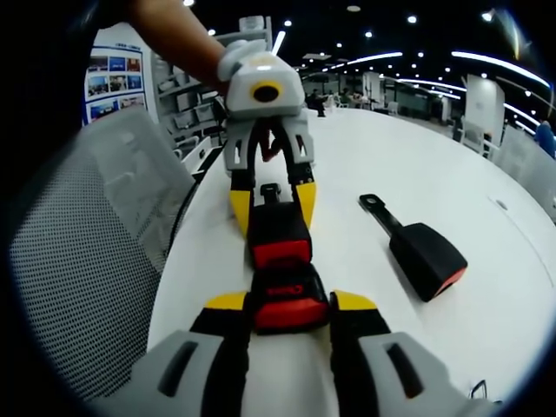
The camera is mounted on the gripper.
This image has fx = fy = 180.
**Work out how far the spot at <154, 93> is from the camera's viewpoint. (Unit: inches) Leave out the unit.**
56

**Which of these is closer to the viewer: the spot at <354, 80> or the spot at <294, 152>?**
spot at <294, 152>

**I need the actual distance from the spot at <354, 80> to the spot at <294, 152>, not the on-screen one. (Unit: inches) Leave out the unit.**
258

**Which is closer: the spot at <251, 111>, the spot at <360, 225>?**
spot at <251, 111>

